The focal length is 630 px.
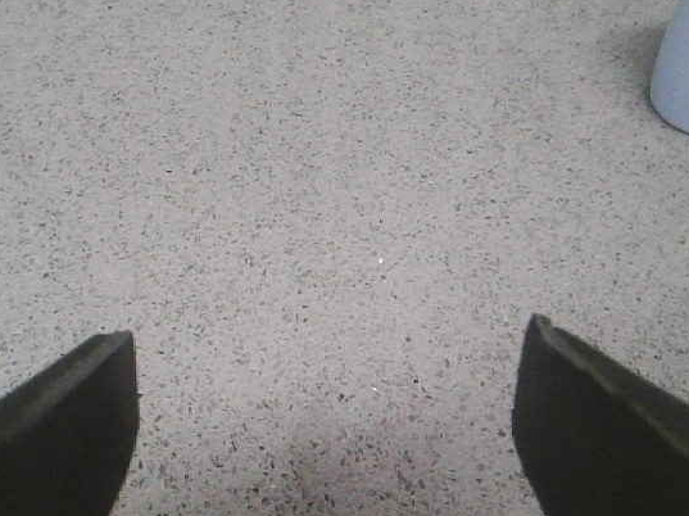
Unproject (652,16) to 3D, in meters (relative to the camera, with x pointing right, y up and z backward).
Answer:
(0.200, 0.157, -0.410)

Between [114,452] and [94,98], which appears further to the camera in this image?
[94,98]

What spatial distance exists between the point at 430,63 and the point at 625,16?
0.138 metres

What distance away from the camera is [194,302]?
0.295 metres

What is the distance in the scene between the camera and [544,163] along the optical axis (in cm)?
34.5

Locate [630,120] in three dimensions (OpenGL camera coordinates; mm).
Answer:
(163, 79, -363)

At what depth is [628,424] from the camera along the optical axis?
3.25 inches

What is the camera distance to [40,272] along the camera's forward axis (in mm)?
300

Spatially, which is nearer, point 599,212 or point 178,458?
point 178,458

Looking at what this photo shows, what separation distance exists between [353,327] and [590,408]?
204mm

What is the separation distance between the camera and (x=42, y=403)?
8.2 cm

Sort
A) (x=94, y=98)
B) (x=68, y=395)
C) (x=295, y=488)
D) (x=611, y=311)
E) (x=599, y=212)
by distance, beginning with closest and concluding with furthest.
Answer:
(x=68, y=395), (x=295, y=488), (x=611, y=311), (x=599, y=212), (x=94, y=98)

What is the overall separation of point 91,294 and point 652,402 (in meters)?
0.265

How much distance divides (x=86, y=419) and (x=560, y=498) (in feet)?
0.231

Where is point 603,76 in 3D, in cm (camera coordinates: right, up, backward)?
(15.6, 10.9, -38.0)

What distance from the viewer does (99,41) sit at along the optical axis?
382 millimetres

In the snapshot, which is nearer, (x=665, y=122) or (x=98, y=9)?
(x=665, y=122)

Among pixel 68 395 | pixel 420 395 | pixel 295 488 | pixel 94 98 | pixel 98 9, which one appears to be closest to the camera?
pixel 68 395

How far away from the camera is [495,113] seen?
1.188ft

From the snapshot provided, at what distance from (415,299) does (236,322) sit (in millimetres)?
84

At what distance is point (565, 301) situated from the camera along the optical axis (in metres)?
0.303

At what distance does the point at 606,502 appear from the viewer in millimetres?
86

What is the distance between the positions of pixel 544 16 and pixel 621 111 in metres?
0.088
